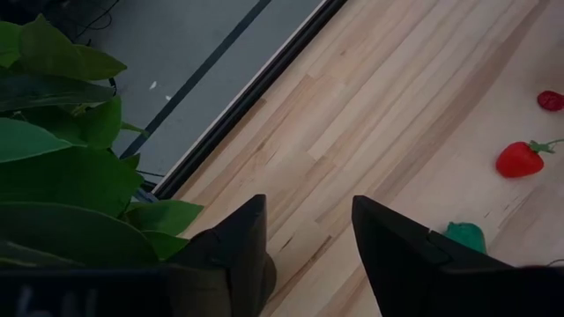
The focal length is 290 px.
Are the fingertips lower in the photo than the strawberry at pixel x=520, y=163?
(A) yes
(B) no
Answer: (A)
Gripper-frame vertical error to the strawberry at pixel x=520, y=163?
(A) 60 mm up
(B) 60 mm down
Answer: (B)
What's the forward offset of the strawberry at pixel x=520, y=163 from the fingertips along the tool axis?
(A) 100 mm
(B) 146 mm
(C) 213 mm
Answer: (C)
